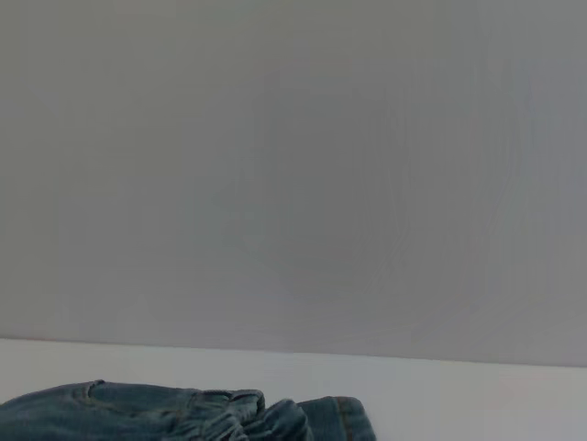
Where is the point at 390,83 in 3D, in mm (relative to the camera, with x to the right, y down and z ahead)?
(67, -103, 413)

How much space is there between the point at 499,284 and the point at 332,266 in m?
0.134

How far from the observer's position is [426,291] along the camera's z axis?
45.1 centimetres

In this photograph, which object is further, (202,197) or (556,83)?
(202,197)

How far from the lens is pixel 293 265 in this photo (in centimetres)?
49.1

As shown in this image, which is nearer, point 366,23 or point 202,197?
point 366,23

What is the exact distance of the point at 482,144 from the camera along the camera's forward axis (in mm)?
402

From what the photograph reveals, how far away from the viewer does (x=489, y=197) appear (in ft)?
1.350

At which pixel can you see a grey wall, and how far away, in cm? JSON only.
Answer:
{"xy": [293, 165], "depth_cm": 46.2}

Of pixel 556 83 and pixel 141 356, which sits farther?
pixel 141 356

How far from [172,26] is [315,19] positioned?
0.126 m

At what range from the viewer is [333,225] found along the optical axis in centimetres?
46.5

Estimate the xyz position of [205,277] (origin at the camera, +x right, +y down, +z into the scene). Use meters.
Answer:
(-0.090, 0.053, 0.533)

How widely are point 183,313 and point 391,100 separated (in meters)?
0.296

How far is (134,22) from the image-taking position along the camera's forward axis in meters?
0.476

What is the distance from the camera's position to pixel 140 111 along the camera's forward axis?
50.1 cm

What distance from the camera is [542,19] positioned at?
1.202ft

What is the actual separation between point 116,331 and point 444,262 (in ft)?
1.178
